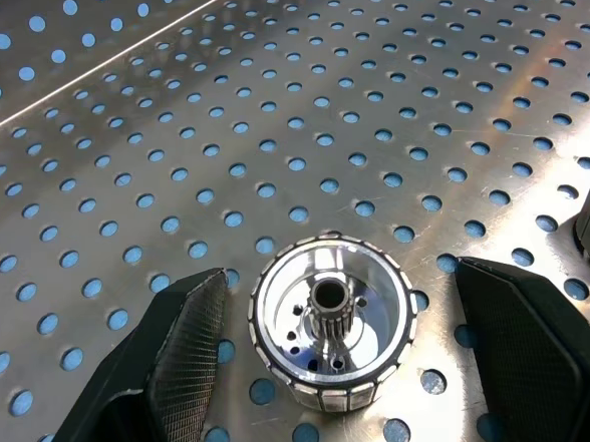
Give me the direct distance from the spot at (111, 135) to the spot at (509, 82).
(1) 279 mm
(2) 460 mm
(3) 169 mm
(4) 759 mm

3

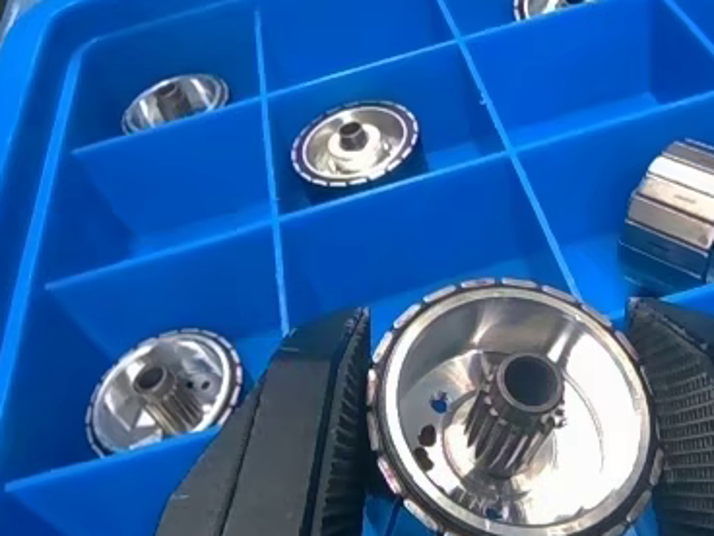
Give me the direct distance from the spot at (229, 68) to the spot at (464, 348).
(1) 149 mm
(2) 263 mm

1

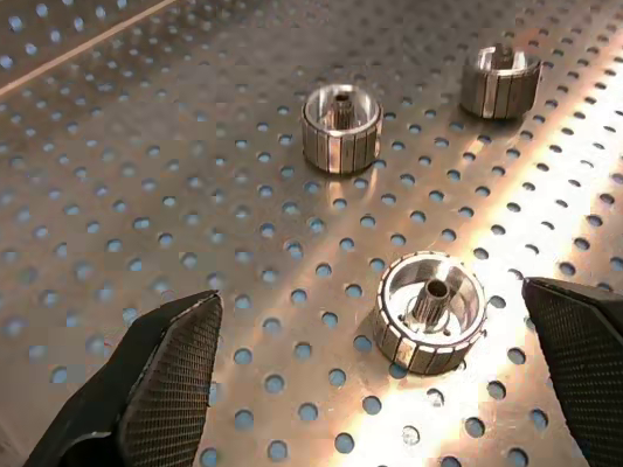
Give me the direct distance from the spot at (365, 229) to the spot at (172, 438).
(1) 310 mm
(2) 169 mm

2

